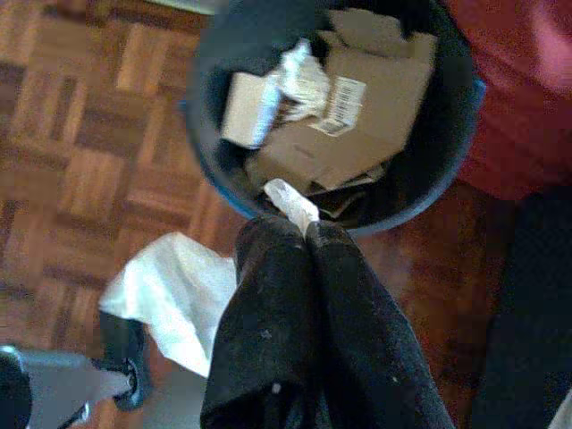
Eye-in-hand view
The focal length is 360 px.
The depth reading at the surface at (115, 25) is 656 mm.
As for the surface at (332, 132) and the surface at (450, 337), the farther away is the surface at (450, 337).
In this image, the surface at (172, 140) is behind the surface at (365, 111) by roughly 203 mm.
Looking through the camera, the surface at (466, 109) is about 361 mm away.
